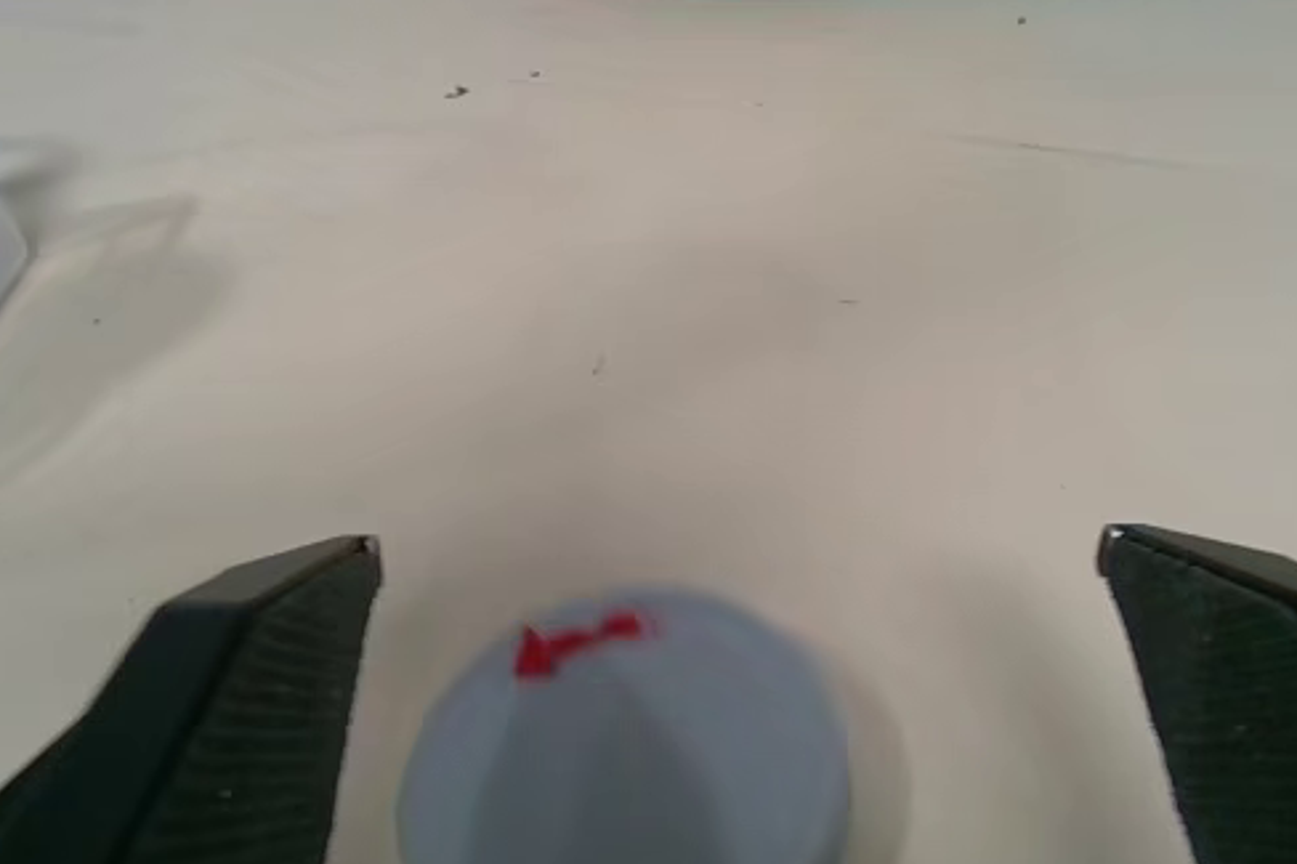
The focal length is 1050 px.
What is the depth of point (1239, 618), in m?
0.080
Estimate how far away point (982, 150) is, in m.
0.239
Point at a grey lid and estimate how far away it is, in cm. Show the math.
Pixel: (625, 801)
Endpoints: (397, 809), (849, 809)
Size in pixels = 849 - 397 = 452 px
Real size ≈ 4.9 cm
Depth = focal length × real size / size in pixels = 1050 × 4.9 / 452 = 11.4 cm
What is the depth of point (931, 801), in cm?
11.6
